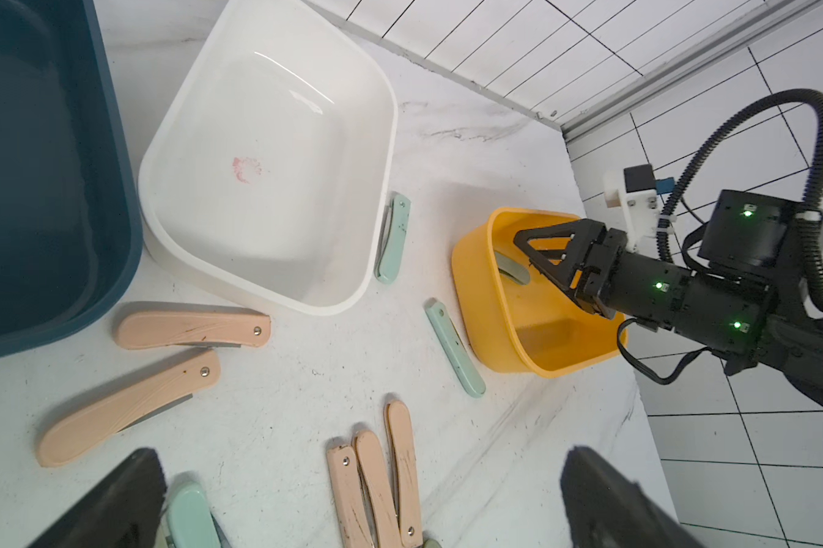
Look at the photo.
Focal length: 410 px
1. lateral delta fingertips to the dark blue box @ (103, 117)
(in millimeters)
Left: 142 mm.
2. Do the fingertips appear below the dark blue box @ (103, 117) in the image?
Yes.
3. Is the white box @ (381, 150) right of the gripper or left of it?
Right.
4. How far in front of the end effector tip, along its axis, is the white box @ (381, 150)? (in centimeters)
29.2 cm.
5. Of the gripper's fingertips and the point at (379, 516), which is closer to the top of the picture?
The gripper's fingertips.
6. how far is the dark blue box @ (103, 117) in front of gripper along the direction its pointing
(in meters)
0.175 m.
